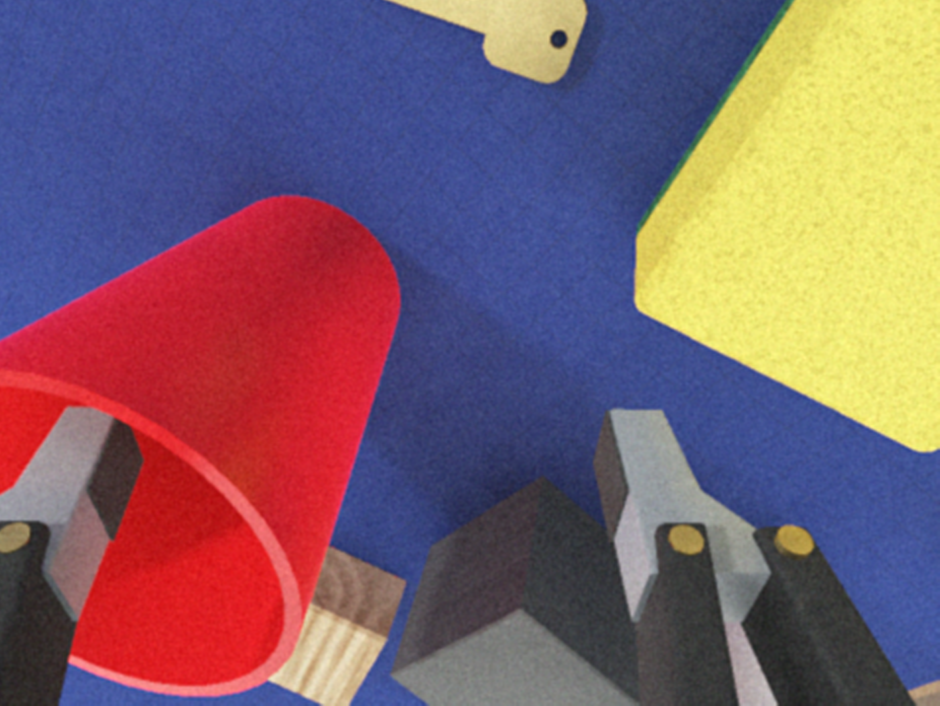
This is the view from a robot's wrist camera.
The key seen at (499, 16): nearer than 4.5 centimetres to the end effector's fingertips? nope
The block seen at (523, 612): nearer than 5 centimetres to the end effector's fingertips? nope
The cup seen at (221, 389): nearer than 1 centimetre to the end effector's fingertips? nope
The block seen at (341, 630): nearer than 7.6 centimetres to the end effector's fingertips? nope
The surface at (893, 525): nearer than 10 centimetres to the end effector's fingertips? nope
